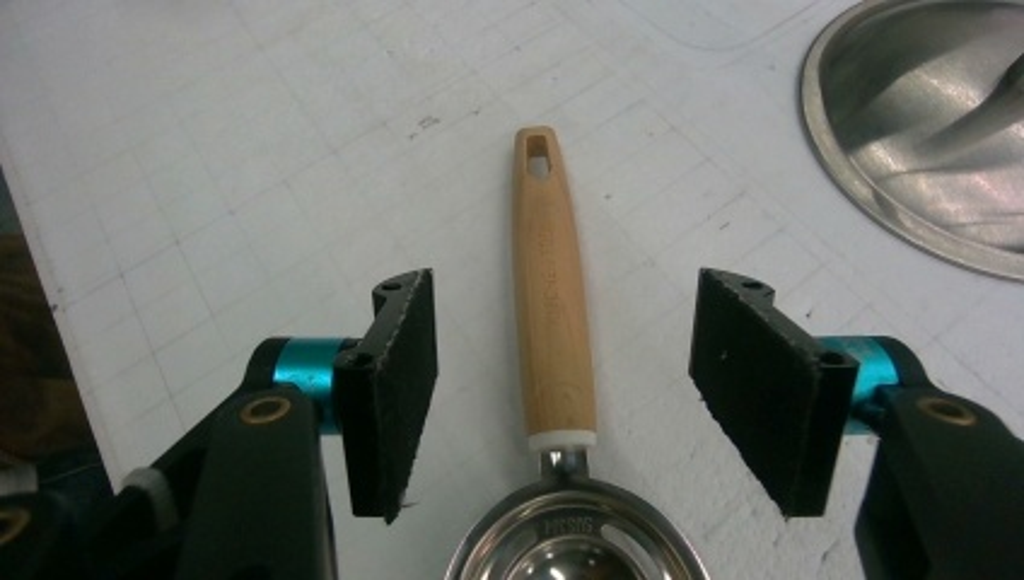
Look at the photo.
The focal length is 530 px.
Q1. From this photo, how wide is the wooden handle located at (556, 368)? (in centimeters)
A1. 2.1 cm

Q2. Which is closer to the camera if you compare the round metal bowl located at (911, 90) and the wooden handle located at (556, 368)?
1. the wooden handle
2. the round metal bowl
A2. 1

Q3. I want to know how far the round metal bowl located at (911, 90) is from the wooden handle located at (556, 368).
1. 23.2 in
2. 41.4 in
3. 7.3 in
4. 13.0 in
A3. 3

